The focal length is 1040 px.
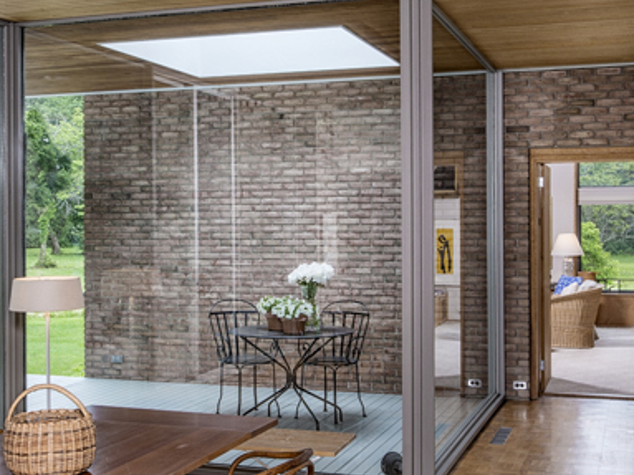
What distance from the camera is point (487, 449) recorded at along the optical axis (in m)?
7.33

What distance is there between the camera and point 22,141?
6605mm

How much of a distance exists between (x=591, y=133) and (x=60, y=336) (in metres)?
5.14

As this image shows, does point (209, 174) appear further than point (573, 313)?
No

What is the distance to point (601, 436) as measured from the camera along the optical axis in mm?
7842

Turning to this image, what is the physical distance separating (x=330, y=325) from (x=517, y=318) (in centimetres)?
381

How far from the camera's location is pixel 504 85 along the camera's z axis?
951 centimetres

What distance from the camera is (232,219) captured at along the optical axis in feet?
20.5

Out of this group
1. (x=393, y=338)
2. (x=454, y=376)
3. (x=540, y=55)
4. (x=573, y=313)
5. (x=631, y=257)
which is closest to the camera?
(x=393, y=338)

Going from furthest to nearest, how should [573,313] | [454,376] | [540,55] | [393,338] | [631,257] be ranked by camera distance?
[631,257], [573,313], [540,55], [454,376], [393,338]

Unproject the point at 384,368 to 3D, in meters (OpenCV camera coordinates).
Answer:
(0.39, 0.75, 6.02)

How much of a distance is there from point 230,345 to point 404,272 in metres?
1.12

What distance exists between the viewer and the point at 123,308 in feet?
20.9

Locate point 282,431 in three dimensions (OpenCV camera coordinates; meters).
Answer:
(-0.20, 1.10, 5.88)

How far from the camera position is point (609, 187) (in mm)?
19689

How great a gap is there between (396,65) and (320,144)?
2.02ft

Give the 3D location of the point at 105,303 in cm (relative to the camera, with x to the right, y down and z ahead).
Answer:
(-131, 41, 637)

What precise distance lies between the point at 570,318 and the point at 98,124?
940cm

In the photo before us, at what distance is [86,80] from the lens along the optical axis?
651 cm

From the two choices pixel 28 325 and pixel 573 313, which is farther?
pixel 573 313

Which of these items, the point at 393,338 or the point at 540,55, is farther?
the point at 540,55

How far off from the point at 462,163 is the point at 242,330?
2.42 metres

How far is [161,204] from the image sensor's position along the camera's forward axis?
6349 mm
